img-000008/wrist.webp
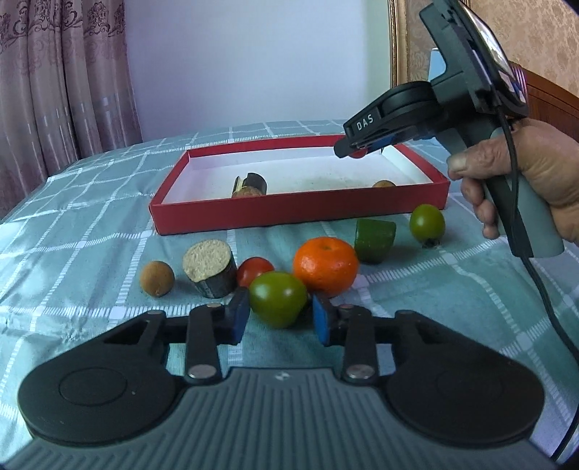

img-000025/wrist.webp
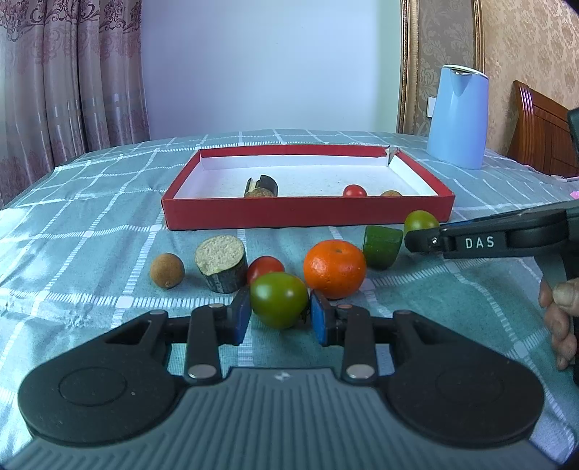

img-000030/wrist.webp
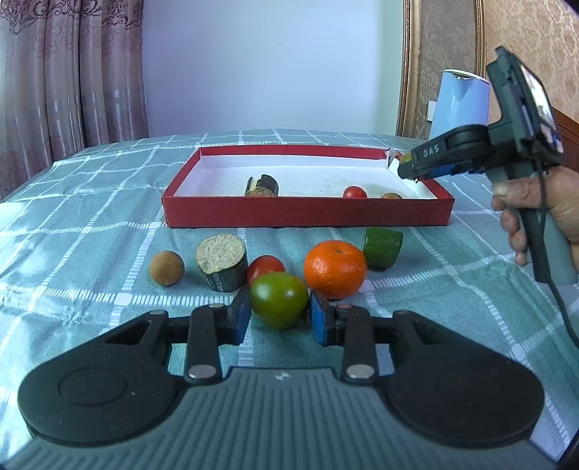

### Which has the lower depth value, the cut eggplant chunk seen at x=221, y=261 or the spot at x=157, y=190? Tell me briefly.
The cut eggplant chunk seen at x=221, y=261, I think.

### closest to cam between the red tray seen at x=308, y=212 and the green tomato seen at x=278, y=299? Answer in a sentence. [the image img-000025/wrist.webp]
The green tomato is closer.

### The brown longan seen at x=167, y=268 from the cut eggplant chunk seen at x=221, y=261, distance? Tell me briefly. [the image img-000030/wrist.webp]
approx 0.042 m

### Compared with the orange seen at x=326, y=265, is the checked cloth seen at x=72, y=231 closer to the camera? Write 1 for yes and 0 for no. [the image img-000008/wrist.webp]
0

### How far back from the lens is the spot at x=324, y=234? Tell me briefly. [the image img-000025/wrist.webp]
Close to 0.252 m.

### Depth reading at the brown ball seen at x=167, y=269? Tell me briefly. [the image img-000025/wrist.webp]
Estimated at 0.177 m.

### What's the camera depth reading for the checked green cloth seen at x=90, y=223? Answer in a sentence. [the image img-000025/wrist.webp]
That's 0.264 m.

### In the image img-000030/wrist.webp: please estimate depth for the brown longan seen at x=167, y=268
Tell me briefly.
Depth: 0.176 m.

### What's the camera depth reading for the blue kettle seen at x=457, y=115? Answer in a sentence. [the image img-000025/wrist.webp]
It's roughly 0.460 m from the lens.

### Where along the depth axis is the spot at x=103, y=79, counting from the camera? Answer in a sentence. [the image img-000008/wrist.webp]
That's 0.897 m.

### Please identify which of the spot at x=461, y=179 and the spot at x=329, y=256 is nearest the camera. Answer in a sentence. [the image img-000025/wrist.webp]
The spot at x=329, y=256 is nearer the lens.

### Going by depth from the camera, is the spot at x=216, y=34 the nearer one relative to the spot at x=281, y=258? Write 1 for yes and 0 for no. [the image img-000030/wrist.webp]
0

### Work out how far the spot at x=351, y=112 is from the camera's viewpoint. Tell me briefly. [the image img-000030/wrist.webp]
Depth: 1.098 m.

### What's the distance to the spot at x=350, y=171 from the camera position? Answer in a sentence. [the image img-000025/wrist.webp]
The depth is 0.398 m.

